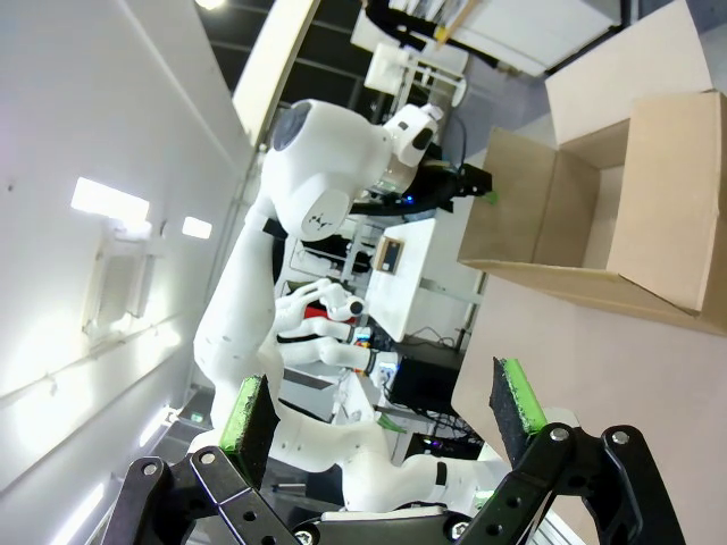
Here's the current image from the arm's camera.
At what distance from the camera does the box at pixel (602, 216) appear in m?
0.63 metres.
Depth-wise, the point at (464, 102) or the point at (366, 95): which comes first?
The point at (464, 102).
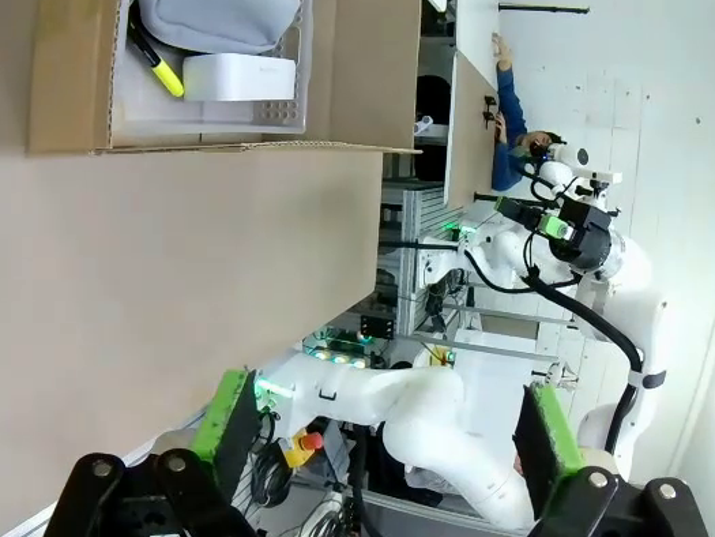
At what distance from the camera does the point at (21, 255) appear in m?
0.35 metres.
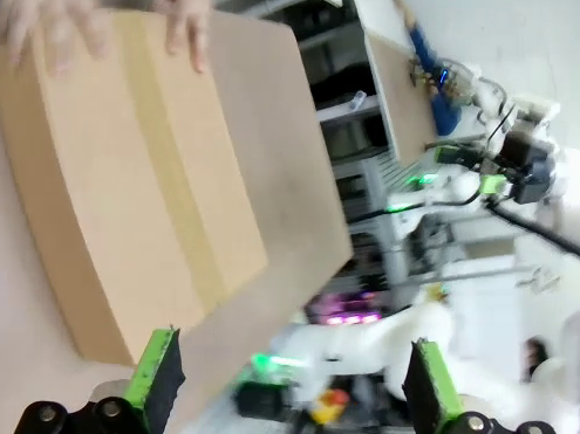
At what distance from the camera does the point at (8, 145) appear in m?
0.37 metres.
